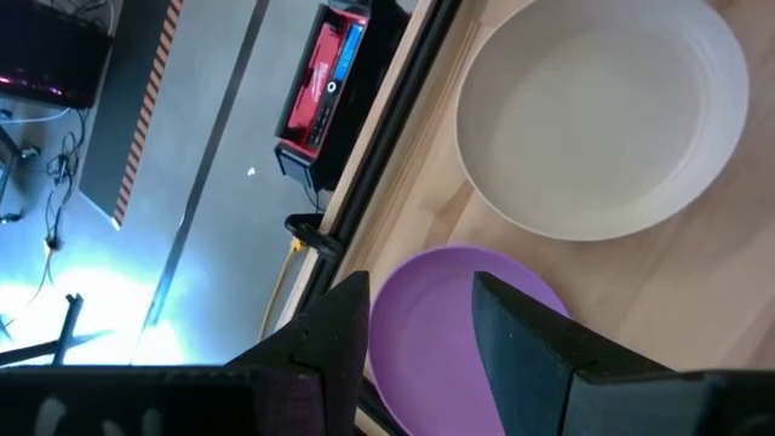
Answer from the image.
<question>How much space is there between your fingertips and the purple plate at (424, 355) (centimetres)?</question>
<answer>About 29.9 cm</answer>
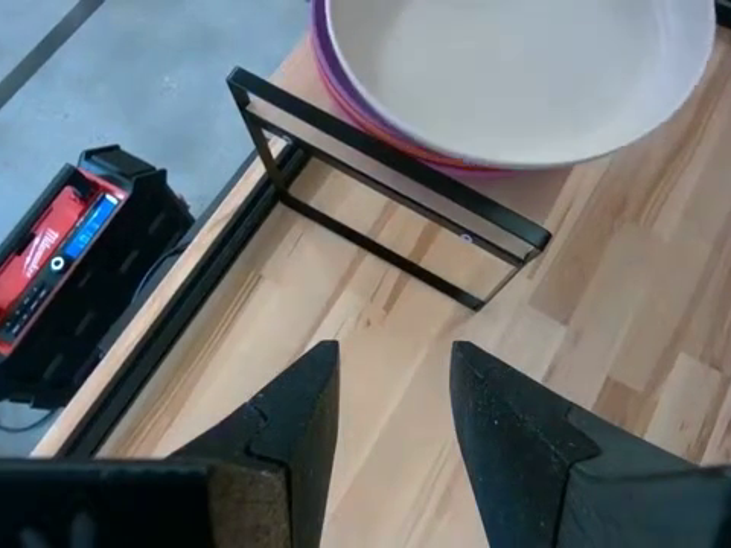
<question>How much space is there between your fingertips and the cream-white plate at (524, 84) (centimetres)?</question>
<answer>About 21.6 cm</answer>
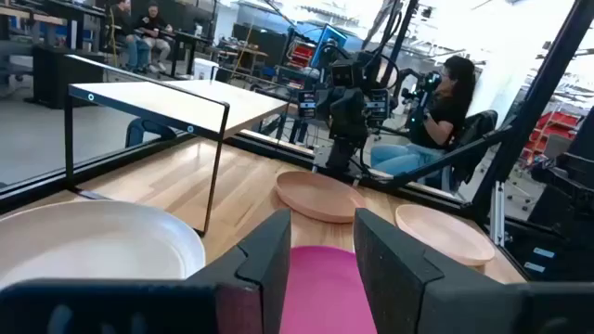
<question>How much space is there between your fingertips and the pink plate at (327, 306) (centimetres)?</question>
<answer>About 26.4 cm</answer>
